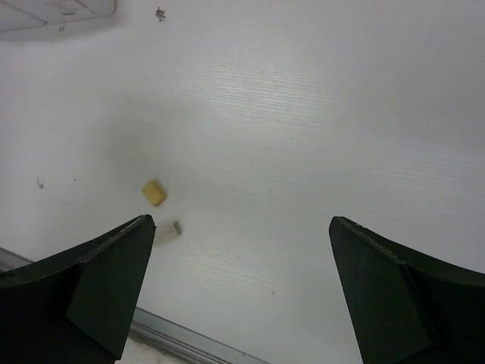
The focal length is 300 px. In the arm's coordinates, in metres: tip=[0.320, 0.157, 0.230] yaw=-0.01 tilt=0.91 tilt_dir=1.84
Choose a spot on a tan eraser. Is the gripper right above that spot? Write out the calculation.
Tan eraser: pixel (154, 192)
Spot straight below the gripper: (306, 198)
Offset right in the picture ≈ -0.211 m
Offset up in the picture ≈ 0.008 m
Picture right, in the arm's axes = (cos(yaw), sin(yaw)) = (cos(-0.01), sin(-0.01)) = (1.000, -0.010)
Picture up, in the arm's axes = (-sin(yaw), cos(yaw)) = (0.010, 1.000)
Move = offset right * picture right + offset up * picture up = -0.211 * (1.000, -0.010) + 0.008 * (0.010, 1.000) = (-0.211, 0.010) m
New position = tip + move = (0.320, 0.157) + (-0.211, 0.010) = (0.109, 0.167) m
Length of the move = sqrt((-0.211)^2 + 0.010^2) = 0.211 m
Lined up (within 0.02 m)? 0.211 >= 0.02, so no
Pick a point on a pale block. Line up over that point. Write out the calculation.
Pale block: pixel (167, 231)
Spot straight below the gripper: (306, 198)
Offset right in the picture ≈ -0.191 m
Offset up in the picture ≈ -0.048 m
Picture right, in the arm's axes = (cos(yaw), sin(yaw)) = (cos(-0.01), sin(-0.01)) = (1.000, -0.010)
Picture up, in the arm's axes = (-sin(yaw), cos(yaw)) = (0.010, 1.000)
Move = offset right * picture right + offset up * picture up = -0.191 * (1.000, -0.010) + (-0.048) * (0.010, 1.000) = (-0.191, -0.046) m
New position = tip + move = (0.320, 0.157) + (-0.191, -0.046) = (0.129, 0.111) m
Length of the move = sqrt((-0.191)^2 + (-0.046)^2) = 0.196 m
Lined up to begin with (within 0.02 m)? 0.196 >= 0.02, so no
